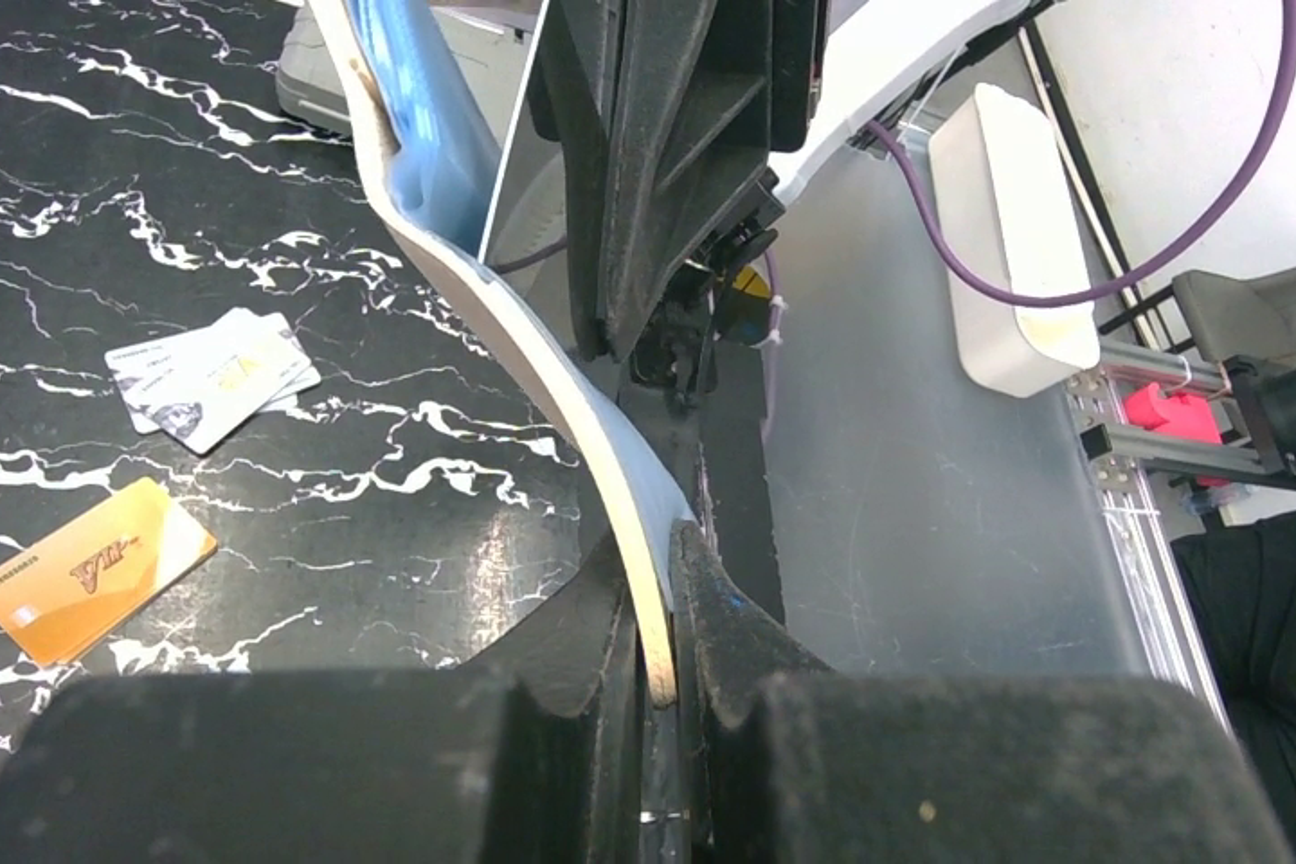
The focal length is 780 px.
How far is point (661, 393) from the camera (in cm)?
59.3
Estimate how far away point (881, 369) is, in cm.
70.5
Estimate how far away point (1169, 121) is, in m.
2.289
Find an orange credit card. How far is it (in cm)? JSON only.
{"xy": [80, 580], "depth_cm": 38.8}
